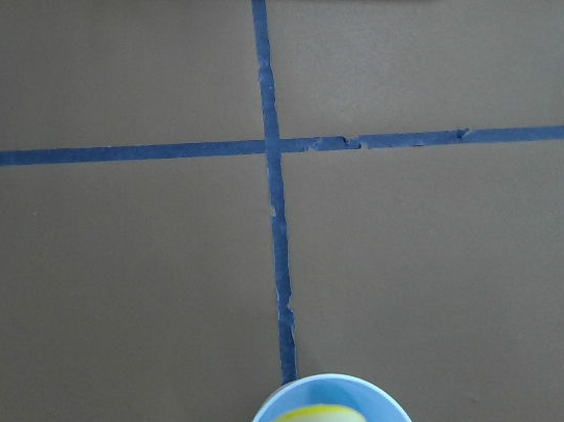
Question: the point at x=466, y=55 further than 0.2m from cam
Answer: Yes

Question: Using depth, how far is the point at x=483, y=130 from the point at x=376, y=132?
Answer: Approximately 0.074m

Question: How far into the scene is the point at x=376, y=132, counting from the camera?
Answer: Approximately 0.321m

Question: How far into the scene is the point at x=327, y=4, counting from the camera?
Answer: Approximately 0.342m

Question: Quick one: the point at x=483, y=130 or the point at x=107, y=409, which is farther out from the camera?
Answer: The point at x=483, y=130

Question: Depth reading at the point at x=419, y=17?
Answer: Approximately 0.345m

